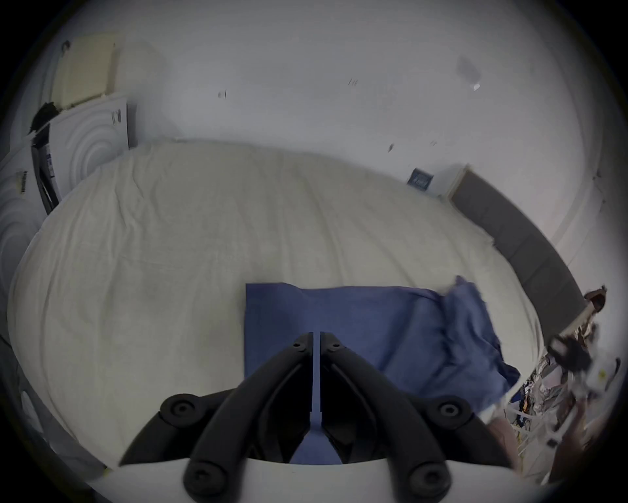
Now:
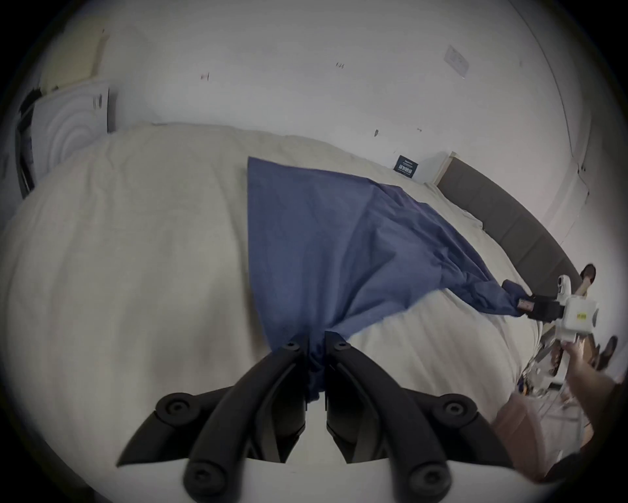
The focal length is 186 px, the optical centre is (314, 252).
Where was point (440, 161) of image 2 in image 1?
[455, 174]
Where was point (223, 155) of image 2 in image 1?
[245, 185]
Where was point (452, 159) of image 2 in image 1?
[466, 172]
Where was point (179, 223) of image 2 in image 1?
[214, 263]
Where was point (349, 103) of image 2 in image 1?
[364, 118]
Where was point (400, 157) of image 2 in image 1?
[415, 170]
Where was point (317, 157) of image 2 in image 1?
[332, 180]
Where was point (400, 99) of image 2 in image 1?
[415, 112]
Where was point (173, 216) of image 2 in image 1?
[208, 256]
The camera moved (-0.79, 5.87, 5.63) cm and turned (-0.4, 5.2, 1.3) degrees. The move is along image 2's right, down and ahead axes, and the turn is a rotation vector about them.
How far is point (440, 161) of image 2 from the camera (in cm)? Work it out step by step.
Same point in image 1: (455, 174)
Lens distortion: too large to triangulate
Depth ≈ 105.2 cm
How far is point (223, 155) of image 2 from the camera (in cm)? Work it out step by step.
Same point in image 1: (245, 185)
Lens distortion: too large to triangulate
Depth ≈ 38.5 cm
